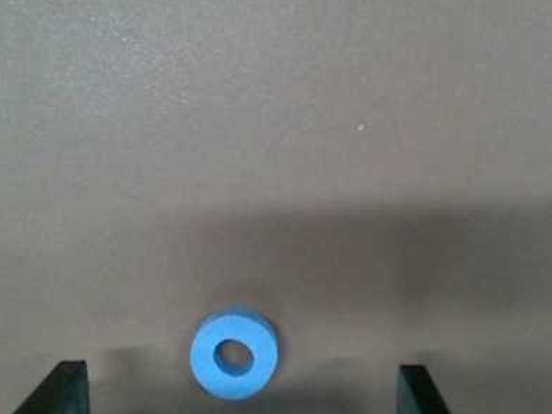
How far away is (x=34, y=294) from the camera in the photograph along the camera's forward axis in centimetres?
17.0

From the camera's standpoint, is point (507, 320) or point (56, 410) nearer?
point (56, 410)

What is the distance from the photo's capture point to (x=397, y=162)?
0.161 meters

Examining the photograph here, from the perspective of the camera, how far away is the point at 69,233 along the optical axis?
0.167 meters

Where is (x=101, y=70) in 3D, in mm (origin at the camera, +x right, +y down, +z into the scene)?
(-51, -40, 161)

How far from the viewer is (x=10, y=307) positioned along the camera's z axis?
171mm

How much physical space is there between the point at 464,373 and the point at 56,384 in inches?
4.51

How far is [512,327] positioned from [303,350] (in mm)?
63

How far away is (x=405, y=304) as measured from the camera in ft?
0.543

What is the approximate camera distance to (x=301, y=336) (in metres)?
0.168

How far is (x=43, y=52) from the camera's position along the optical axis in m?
0.161

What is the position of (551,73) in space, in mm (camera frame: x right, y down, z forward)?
(80, -39, 156)

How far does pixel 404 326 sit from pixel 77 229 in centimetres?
10.2

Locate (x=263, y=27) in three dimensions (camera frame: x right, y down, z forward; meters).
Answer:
(-0.004, -0.052, 0.158)

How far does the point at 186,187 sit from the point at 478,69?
92mm

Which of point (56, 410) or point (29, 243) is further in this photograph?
point (29, 243)

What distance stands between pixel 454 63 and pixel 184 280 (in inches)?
4.01

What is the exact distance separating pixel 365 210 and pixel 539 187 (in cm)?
5.1

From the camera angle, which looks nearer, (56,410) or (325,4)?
(56,410)

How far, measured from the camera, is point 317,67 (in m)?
0.158

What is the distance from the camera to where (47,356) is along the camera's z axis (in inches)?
6.78
